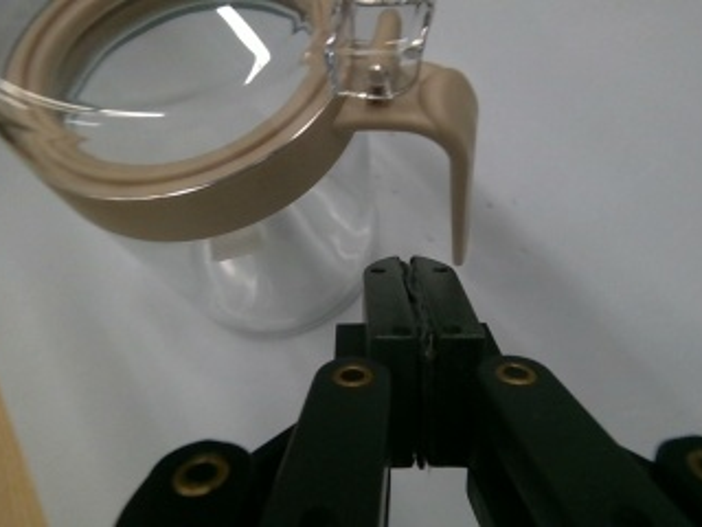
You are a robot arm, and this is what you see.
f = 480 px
Operator: Need depth of the point at (428,185) from the camera.
Robot: 19.3 cm or so.
Operator: Along the optical axis, what's the offset from the point at (564,418) to the point at (220,431)?
Robot: The point at (220,431) is 10.4 cm farther back.
Operator: Depth to the point at (567,117), please.
Robot: About 19.8 cm from the camera.
Operator: Estimate the camera's range to the point at (657,88).
Robot: That's 20.0 cm.
Operator: How far back from the lens is the point at (231,337)?
Robot: About 17.7 cm from the camera.
Operator: For this image, determine the depth of the point at (248,330).
Robot: I'd say 17.7 cm.
